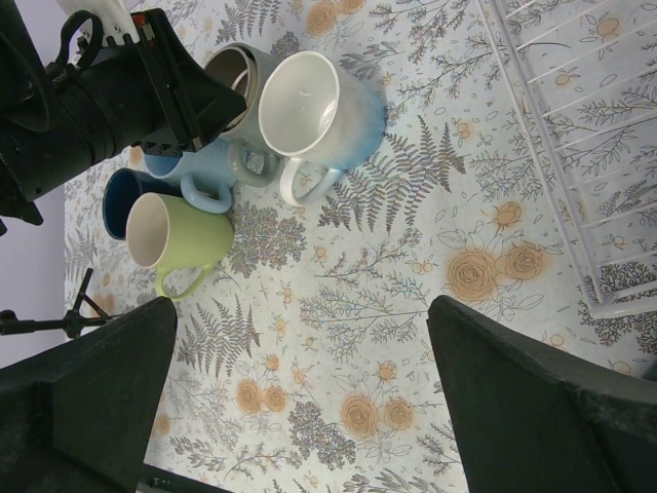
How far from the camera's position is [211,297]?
1.809 feet

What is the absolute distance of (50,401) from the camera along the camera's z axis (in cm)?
7.4

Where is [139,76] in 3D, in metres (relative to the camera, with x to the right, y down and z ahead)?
(-0.128, -0.115, 0.292)

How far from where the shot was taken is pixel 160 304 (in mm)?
134

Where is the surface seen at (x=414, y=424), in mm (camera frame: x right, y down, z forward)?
(75, 157, 392)

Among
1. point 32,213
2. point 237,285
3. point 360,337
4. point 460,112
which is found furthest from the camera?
point 237,285

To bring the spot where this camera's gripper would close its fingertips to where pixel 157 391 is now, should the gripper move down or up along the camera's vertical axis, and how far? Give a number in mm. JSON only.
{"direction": "down", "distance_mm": 23}

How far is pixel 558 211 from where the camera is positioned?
33.8 cm

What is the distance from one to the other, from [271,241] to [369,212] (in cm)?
12.7

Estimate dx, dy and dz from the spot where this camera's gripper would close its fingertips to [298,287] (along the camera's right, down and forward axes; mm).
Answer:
(-24, 23, 324)

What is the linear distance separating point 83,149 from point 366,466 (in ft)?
1.178

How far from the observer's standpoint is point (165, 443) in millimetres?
588

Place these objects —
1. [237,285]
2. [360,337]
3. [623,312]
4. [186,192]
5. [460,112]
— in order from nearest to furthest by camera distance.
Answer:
1. [623,312]
2. [460,112]
3. [360,337]
4. [186,192]
5. [237,285]

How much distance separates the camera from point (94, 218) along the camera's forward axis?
0.730 meters

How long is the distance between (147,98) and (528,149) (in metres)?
0.286

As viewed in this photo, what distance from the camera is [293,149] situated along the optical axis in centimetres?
40.0

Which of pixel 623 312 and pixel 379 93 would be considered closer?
pixel 623 312

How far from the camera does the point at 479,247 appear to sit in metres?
0.369

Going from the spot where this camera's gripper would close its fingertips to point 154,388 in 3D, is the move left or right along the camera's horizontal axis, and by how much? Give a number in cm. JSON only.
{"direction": "left", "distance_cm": 4.2}

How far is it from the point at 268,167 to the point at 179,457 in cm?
39.8

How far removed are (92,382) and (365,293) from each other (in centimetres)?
34.8

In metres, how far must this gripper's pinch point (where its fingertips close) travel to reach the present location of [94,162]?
0.213

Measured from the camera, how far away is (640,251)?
0.309 m

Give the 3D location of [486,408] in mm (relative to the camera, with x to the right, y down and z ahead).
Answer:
(37, 38, 105)

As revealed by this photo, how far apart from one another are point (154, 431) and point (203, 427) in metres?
0.109

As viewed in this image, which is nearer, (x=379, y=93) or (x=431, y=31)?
(x=431, y=31)
